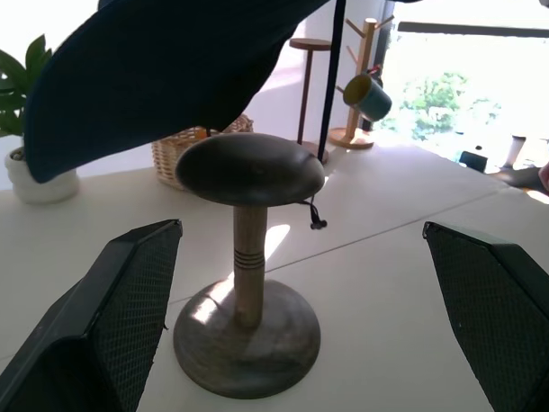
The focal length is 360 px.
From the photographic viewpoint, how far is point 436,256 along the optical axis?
98 millimetres

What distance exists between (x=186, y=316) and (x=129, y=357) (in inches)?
12.37

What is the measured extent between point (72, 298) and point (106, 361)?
0.49 inches

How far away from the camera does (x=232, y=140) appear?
26.6 cm

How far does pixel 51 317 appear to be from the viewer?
0.195 ft

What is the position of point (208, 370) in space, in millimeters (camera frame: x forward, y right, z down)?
(311, -59, 146)

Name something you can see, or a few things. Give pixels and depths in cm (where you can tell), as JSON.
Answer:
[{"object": "potted plant", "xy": [35, 183]}, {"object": "brown wooden stand", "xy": [250, 167]}, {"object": "mug", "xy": [362, 86], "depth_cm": 77.0}]

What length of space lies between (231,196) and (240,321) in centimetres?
17.1

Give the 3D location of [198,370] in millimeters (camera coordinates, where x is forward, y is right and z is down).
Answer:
(312, -68, 146)

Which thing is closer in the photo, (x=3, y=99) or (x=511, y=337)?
(x=511, y=337)

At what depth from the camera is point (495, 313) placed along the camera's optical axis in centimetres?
7.1

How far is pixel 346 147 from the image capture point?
2.771 feet

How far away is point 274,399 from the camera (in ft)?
0.981

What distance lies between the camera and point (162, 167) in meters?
0.623

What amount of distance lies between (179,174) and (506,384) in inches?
8.45

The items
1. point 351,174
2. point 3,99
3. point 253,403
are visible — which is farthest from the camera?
point 351,174

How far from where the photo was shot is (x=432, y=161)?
818mm

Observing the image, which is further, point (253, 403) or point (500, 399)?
point (253, 403)
